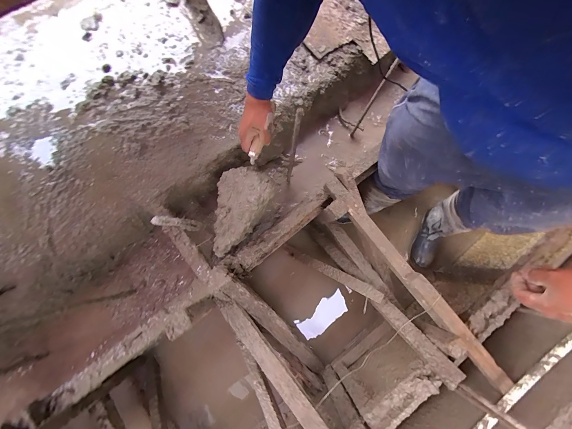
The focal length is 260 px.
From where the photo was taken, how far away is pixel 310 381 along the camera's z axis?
1.03 metres

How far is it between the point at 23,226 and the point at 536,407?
1.32m

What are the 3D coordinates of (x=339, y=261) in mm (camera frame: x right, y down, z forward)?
(209, 183, 1002)

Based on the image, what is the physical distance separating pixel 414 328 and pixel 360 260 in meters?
0.26

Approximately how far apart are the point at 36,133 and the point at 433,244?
141.6 cm

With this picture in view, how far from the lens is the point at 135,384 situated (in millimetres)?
1012

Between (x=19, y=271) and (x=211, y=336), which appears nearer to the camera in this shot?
(x=19, y=271)

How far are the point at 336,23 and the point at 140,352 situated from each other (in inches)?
43.45

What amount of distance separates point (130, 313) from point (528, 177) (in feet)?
3.12

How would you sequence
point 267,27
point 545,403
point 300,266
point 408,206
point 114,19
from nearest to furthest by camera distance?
point 267,27
point 545,403
point 114,19
point 408,206
point 300,266

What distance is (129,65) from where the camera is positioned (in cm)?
72.9

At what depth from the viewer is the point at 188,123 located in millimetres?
717

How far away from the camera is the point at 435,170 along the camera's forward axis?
0.60m

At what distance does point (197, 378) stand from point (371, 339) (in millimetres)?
782

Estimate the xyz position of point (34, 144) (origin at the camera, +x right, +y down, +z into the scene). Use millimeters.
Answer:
(-642, -178, 657)

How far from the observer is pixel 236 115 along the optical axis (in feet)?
2.42

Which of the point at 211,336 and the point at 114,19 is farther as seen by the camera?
the point at 211,336

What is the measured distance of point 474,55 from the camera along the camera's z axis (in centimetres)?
20.6

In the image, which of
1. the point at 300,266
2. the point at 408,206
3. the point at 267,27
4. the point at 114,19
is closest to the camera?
the point at 267,27

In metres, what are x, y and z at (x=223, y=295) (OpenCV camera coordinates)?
(-0.162, 0.211, 0.672)

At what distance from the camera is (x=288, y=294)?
1381 millimetres

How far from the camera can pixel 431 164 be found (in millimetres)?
591
